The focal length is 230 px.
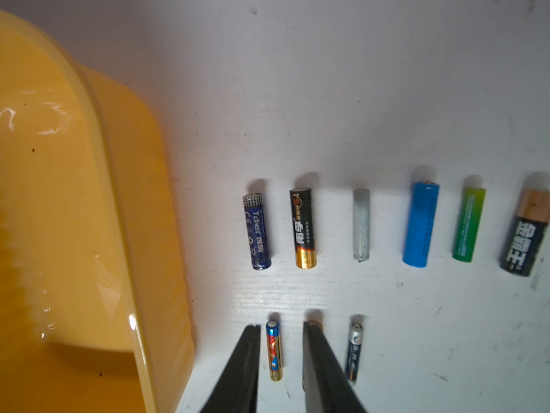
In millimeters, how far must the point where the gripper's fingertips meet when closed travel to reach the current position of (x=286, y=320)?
84

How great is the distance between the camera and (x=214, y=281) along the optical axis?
17.5cm

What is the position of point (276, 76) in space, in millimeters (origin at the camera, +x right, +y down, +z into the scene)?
(1, -75, 142)

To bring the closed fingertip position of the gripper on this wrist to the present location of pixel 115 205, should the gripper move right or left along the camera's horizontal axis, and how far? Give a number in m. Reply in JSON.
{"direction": "left", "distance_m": 0.071}

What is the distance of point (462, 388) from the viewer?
0.167 m

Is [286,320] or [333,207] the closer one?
[333,207]

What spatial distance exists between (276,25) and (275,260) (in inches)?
5.46

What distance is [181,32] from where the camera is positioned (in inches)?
5.68

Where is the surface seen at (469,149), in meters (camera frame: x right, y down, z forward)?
(0.117, -0.032, 0.137)

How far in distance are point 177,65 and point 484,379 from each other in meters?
0.291

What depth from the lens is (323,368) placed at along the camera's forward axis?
2.72 inches

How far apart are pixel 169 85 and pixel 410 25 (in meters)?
0.149

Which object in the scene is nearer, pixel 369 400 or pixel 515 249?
pixel 515 249

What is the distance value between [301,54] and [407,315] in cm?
17.6

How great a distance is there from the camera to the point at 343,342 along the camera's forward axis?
0.172 meters

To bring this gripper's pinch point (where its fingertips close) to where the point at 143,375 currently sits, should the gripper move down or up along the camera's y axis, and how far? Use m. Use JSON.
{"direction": "down", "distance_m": 0.027}

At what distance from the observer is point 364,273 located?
0.522ft

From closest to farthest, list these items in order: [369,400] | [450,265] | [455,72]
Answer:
[455,72] < [450,265] < [369,400]

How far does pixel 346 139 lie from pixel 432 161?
0.177ft

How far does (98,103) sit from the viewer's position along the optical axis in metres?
0.096

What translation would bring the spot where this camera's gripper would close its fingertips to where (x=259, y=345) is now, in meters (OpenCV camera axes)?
(-0.009, 0.010, 0.013)

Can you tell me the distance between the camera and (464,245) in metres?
0.140

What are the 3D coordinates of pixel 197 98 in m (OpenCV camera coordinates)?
(-0.050, -0.065, 0.151)

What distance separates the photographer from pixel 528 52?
12.4 cm

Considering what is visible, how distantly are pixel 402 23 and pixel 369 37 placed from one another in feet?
0.061

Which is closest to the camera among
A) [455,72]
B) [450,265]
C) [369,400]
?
[455,72]

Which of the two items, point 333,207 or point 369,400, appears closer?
point 333,207
